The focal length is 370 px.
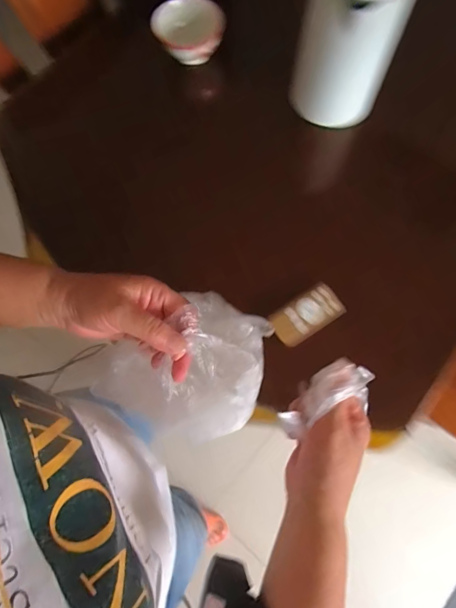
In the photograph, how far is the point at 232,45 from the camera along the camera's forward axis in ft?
4.224

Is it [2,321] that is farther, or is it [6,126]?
[6,126]

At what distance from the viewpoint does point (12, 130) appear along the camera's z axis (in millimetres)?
913

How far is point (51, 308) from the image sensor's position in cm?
30.9

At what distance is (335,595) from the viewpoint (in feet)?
0.898

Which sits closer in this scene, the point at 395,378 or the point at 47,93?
the point at 395,378

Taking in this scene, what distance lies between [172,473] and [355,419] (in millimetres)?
999

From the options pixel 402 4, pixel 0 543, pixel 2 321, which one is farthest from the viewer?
pixel 402 4

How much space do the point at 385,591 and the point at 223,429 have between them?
46.20 inches

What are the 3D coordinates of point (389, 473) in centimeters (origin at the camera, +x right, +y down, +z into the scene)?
(55.8, 58.3, 129.2)

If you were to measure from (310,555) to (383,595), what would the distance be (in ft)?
3.931

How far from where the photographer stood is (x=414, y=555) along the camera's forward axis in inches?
46.46

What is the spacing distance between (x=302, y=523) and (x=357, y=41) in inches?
23.72

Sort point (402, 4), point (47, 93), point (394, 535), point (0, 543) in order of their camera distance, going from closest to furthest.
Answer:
point (0, 543)
point (402, 4)
point (47, 93)
point (394, 535)

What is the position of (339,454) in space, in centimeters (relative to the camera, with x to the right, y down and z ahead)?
(8.9, 12.0, 29.9)

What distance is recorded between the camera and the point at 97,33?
0.808 metres

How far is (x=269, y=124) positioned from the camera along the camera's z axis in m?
0.856

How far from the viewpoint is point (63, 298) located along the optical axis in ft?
0.991

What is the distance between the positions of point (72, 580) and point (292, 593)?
164mm

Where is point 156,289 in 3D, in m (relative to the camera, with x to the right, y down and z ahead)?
(-0.060, -0.013, 0.321)

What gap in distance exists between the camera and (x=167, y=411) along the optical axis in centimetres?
36.1

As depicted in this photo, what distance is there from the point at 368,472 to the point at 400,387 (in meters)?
0.921

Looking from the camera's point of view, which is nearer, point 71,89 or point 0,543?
point 0,543
